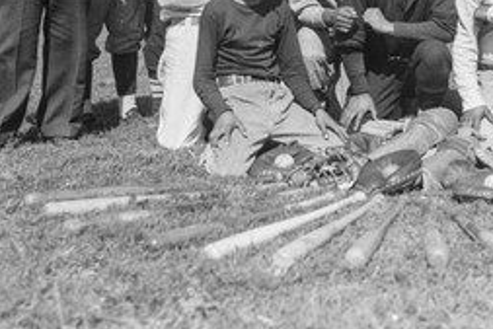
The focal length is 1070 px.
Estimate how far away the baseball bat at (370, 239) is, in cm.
414.8
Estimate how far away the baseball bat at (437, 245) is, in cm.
410.5
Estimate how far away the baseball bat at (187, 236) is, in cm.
434.8
